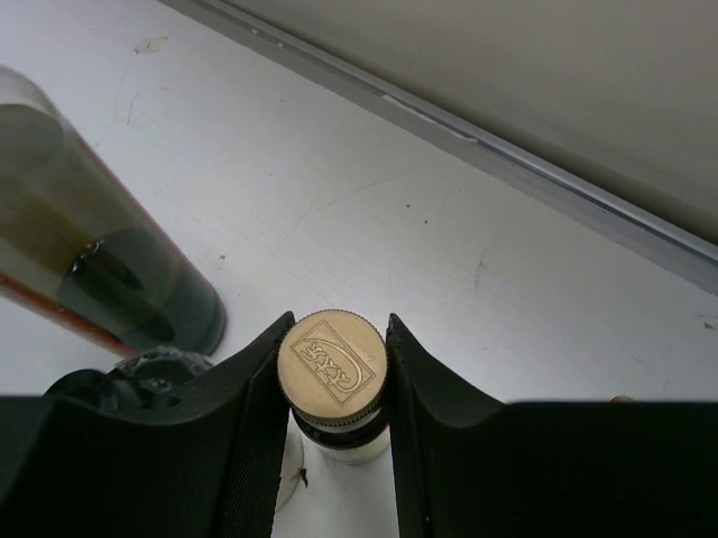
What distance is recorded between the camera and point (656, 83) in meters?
0.26

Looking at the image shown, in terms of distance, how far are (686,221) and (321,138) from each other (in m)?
0.27

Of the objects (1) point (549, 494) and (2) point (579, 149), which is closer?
(1) point (549, 494)

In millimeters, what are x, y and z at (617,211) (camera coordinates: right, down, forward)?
(183, -46, 309)

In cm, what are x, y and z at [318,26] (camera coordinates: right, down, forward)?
(-3.9, -23.8, 41.6)

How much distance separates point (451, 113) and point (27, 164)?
32.3cm

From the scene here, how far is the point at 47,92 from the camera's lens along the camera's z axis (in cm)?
40.2

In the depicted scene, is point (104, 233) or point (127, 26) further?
point (127, 26)

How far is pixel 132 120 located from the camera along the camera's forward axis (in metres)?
0.38

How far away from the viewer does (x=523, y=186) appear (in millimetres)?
312

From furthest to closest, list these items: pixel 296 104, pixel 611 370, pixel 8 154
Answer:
pixel 296 104
pixel 611 370
pixel 8 154

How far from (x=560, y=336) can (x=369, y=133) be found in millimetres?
204

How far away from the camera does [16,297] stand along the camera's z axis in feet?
0.53

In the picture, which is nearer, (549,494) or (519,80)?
(549,494)

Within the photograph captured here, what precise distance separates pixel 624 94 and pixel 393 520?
28.6 centimetres

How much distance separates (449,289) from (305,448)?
0.419 ft

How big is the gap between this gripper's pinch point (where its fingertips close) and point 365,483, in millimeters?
125

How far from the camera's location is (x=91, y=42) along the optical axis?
0.43 meters

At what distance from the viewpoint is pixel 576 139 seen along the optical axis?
31.9 centimetres

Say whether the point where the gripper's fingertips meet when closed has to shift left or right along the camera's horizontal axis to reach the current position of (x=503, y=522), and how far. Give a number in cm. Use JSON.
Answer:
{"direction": "right", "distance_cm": 2.0}

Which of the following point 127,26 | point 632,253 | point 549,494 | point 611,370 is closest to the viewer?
point 549,494

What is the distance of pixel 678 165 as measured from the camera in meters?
0.28

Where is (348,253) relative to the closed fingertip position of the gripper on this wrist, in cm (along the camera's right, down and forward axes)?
(-0.1, -3.1, 14.7)

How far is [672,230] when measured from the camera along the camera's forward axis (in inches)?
11.73

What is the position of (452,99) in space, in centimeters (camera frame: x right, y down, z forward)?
(7.9, -14.9, 36.9)

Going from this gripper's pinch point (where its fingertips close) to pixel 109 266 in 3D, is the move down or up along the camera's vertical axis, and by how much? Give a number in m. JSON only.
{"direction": "up", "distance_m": 0.020}

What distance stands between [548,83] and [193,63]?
0.31m
